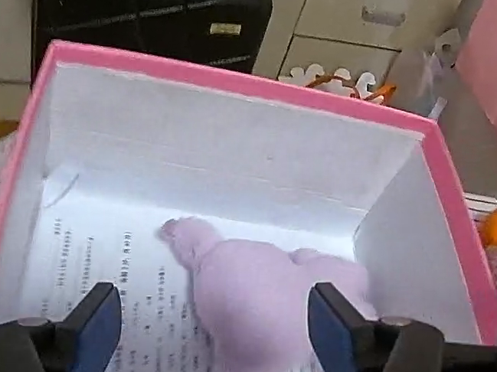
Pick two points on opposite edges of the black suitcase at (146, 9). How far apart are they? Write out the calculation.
Physical size ≈ 35.6 cm
Edges: (32, 14), (272, 4)
Size in the image = √((272 − 32)² + (14 − 4)²) = 240 px
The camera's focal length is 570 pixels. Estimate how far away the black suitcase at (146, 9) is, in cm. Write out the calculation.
Depth = focal length × physical size ÷ size in the image = 570 × 35.6 ÷ 240 = 84.5 cm
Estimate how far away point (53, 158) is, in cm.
31.4
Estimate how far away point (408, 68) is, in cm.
116.6
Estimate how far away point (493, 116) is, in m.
0.879
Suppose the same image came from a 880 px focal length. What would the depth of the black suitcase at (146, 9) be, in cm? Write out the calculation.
Depth = focal length × physical size ÷ size in the image = 880 × 35.6 ÷ 240 = 130.5 cm
